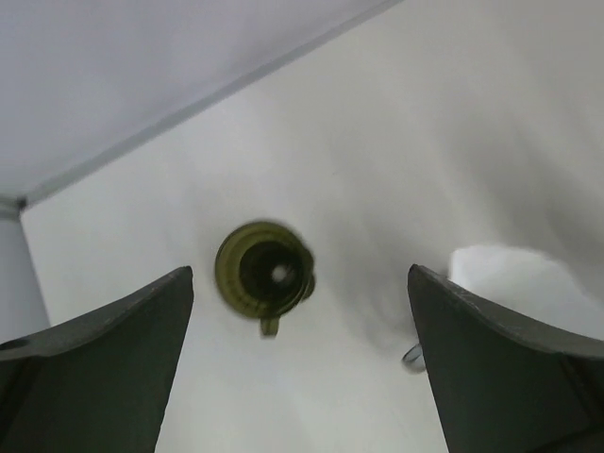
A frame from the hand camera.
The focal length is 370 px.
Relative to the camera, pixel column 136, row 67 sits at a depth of forty-four centimetres.
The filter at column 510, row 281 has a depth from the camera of twenty-six centimetres.
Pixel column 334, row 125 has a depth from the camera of forty-eight centimetres.
